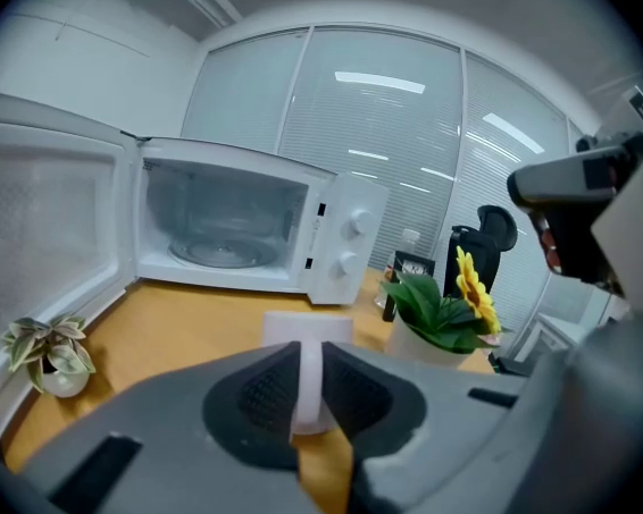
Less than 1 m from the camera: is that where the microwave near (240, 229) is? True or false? True
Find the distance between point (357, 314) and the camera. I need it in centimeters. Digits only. 34.7
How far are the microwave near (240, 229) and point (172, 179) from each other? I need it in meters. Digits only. 0.245
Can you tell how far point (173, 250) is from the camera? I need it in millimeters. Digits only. 281
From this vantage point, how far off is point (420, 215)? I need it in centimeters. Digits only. 89.8
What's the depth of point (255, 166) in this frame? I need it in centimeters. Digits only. 23.4
